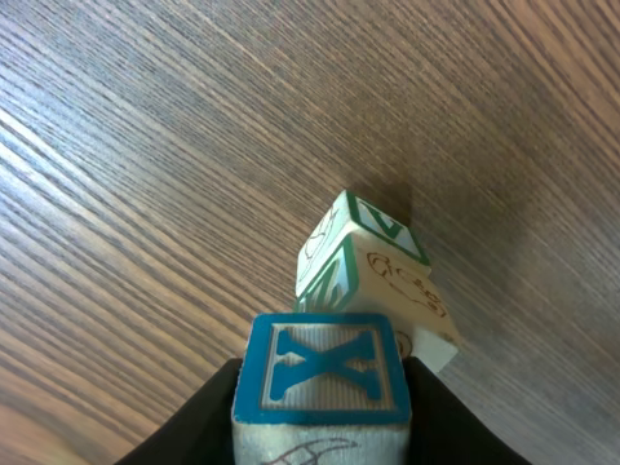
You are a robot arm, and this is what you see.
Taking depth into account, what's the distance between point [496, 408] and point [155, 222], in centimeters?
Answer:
Around 16.8 centimeters, point to point.
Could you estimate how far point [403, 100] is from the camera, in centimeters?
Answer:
The depth is 13.2 centimeters.
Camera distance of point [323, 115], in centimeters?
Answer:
13.5 centimeters or so.
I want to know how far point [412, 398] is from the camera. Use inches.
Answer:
Point [412, 398] sits about 3.0 inches away.
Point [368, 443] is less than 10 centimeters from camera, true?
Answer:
Yes
